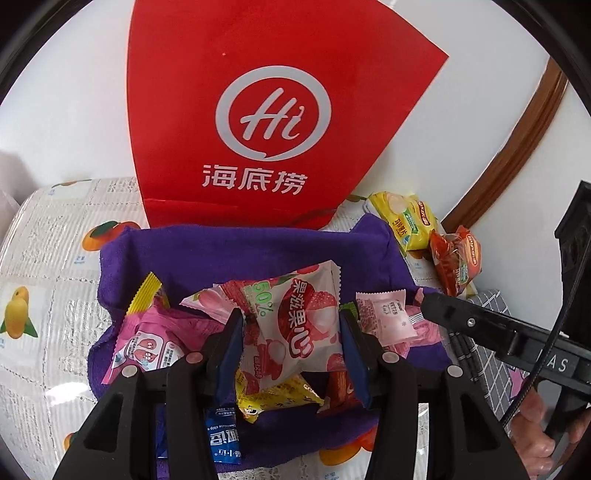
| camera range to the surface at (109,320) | 6.1in |
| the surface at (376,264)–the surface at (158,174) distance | 10.8in |
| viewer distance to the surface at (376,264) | 11.4in |
